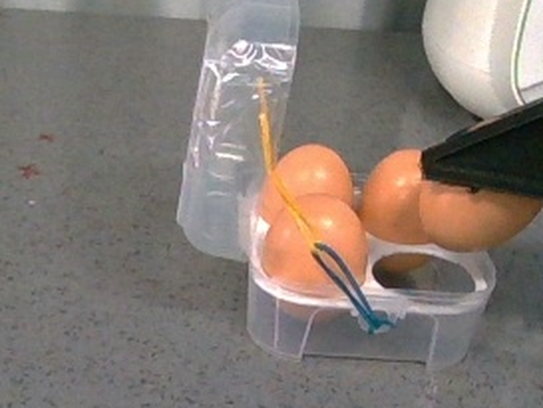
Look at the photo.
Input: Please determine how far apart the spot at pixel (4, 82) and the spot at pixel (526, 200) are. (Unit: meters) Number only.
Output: 0.411
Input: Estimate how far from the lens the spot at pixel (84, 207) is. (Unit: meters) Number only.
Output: 0.419
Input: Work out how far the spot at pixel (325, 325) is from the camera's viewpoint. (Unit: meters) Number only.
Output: 0.315
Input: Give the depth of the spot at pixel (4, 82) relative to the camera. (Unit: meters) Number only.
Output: 0.578
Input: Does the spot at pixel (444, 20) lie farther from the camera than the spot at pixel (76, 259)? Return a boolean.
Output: True
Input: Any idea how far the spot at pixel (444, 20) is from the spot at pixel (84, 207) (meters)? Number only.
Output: 0.299
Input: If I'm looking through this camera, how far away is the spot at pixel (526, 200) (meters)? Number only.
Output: 0.300
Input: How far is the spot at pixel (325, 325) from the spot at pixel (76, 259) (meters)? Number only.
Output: 0.129
